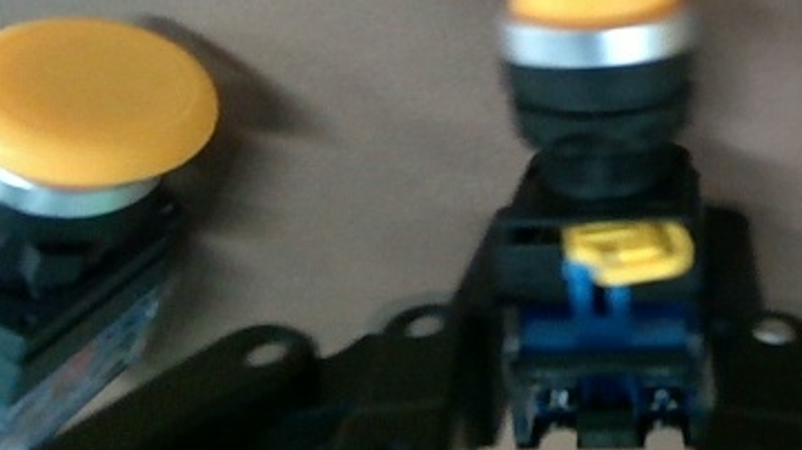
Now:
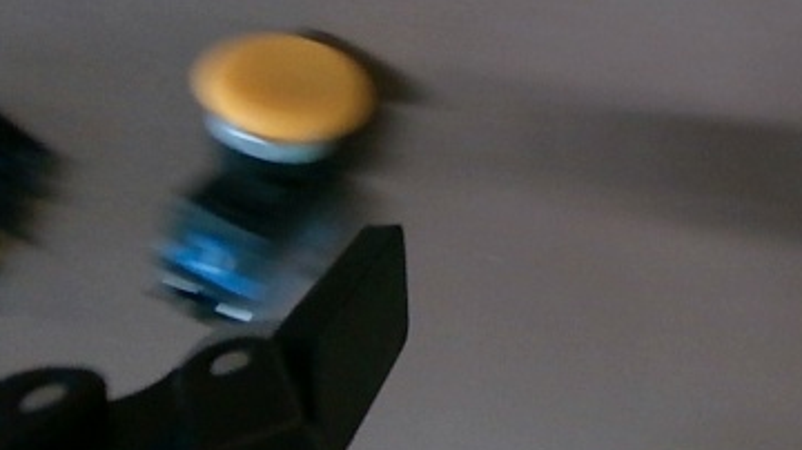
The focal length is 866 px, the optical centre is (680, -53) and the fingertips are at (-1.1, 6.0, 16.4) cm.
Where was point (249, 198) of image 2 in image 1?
[7, 271]
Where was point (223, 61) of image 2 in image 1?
out of view
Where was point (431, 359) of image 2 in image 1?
out of view
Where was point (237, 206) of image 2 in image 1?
out of view
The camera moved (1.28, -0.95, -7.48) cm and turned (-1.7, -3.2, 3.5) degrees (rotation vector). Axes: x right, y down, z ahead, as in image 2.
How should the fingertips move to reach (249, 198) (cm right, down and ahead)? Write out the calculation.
Match in image 1: (7, 271)
Lens distortion: small
Without the rotation = (7, 271) rotated by (1.7, 3.2, -3.5) degrees = (107, 267)
Parallax in x = 107 − 249 = -142 px
Pixels from centre = 107 − 680 = -573 px
Depth = (focal length × move right − pixels from centre × move ahead) ÷ parallax = (866 × 1.28 − (-573) × (-7.48)) ÷ (-142) = (1108.48 − 4286.04) ÷ (-142) = -3177.56 ÷ (-142) = 22.4 cm
Right of the camera ≈ -11.3 cm
Down from the camera ≈ 6.6 cm
From the fingertips = (right, down, depth) − fingertips = (-11.3, 6.6, 22.4) − (-1.1, 6.0, 16.4) = (-10.2, 0.6, 6.0) cm
Between the fingers? no
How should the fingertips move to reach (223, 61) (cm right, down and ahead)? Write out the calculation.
Match in image 1: out of view, so can't triangulate
Depth by eye ≈ 22.0 cm
Right of the camera = (x − centre x) × depth ÷ focal length = (223 − 680) × 22.0 ÷ 866 = -11.6 cm
Down from the camera = (y − centre y) × depth ÷ focal length = (61 − (-53)) × 22.0 ÷ 866 = 2.9 cm
From the fingertips = (right, down, depth) − fingertips = (-11.6, 2.9, 22.0) − (-1.1, 6.0, 16.4) = (-10.5, -3.1, 5.6) cm
Between the fingers? no
